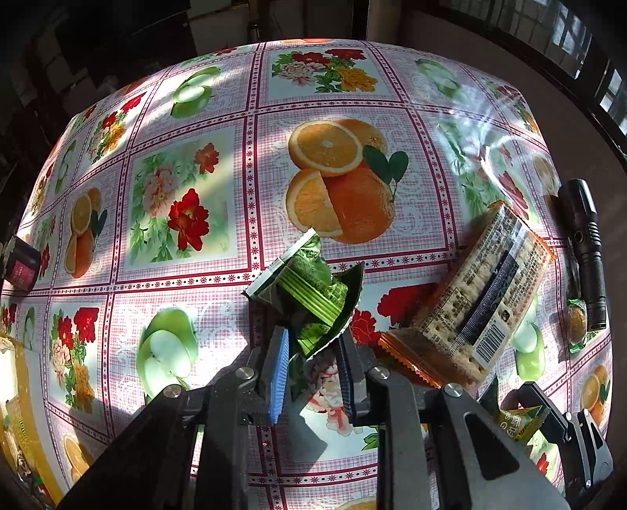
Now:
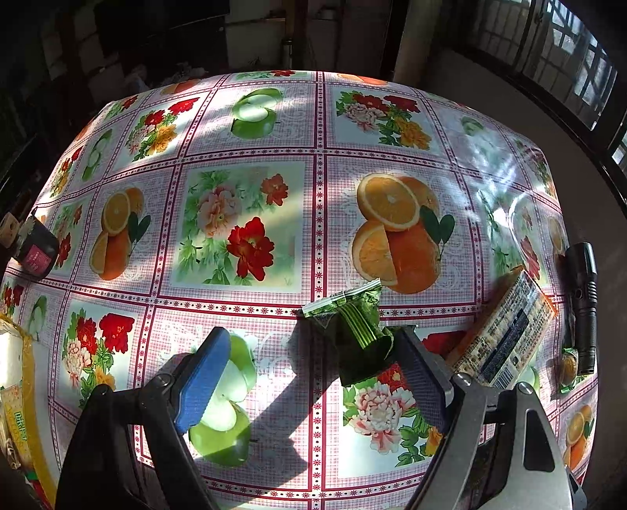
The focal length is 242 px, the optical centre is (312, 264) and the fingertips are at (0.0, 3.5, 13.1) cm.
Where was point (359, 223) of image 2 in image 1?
[291, 174]
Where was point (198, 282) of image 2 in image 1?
[147, 262]
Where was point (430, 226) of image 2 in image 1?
[377, 166]
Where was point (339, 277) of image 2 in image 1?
[275, 234]
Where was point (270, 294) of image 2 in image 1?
[208, 262]
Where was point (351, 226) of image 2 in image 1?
[283, 179]
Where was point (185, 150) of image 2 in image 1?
[132, 142]
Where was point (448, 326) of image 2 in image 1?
[414, 278]
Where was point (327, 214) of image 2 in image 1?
[257, 171]
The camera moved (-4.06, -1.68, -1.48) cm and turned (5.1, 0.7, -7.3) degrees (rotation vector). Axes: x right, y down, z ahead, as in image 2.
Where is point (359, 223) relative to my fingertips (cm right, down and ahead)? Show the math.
Match in image 1: (291, 174)
Lens distortion: small
With the camera's turn undone = (291, 174) rotated by (-5.1, -0.7, 7.3) degrees = (299, 196)
Disparity in x = 299 - 359 = -60 px
Pixels from centre = 299 - 312 = -13 px
Depth = (focal length × move right - pixels from centre × move ahead) / disparity = (242 × (-4.06) - (-13) × (-1.48)) / (-60) = (-982.52 - 19.24) / (-60) = -1001.76 / (-60) = 16.7 cm
Right of the camera = (x - centre x) × depth / focal length = (359 - 312) × 16.7 / 242 = 3.2 cm
Down from the camera = (y - centre y) × depth / focal length = (223 - 264) × 16.7 / 242 = -2.8 cm
From the fingertips = (right, down, depth) - fingertips = (3.2, -2.8, 16.7) - (0.0, 3.5, 13.1) = (3.2, -6.3, 3.6) cm
Between the fingers? no
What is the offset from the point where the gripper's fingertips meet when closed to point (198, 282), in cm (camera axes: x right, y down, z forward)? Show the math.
Match in image 1: (147, 262)
Lens distortion: too large to triangulate
Depth by eye ≈ 15.9 cm
Right of the camera ≈ -8.2 cm
Down from the camera ≈ 1.3 cm
From the fingertips = (right, down, depth) - fingertips = (-8.2, 1.3, 15.9) - (0.0, 3.5, 13.1) = (-8.2, -2.2, 2.8) cm
Between the fingers? no
